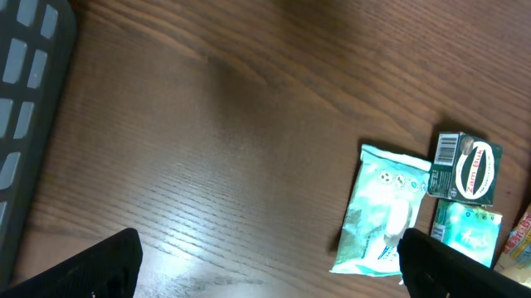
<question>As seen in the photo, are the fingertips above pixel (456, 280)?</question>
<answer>Yes.</answer>
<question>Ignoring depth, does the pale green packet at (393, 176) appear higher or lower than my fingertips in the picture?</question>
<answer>Higher.</answer>
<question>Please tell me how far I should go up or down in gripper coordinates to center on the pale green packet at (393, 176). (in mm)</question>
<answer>58 millimeters down.</answer>
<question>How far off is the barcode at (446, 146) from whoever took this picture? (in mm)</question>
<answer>Roughly 259 millimeters.</answer>
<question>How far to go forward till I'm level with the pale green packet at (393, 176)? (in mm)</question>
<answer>Roughly 139 millimeters.</answer>
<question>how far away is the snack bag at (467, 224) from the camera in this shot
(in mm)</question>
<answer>Roughly 254 millimeters.</answer>
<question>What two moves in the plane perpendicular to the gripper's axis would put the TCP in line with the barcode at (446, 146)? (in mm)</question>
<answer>174 millimeters right; 39 millimeters down.</answer>
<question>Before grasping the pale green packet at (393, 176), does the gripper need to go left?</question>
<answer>No.</answer>
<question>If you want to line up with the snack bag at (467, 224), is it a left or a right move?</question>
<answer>Right.</answer>
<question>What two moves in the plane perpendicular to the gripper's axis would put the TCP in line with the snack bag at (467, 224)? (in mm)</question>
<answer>191 millimeters right; 104 millimeters down.</answer>
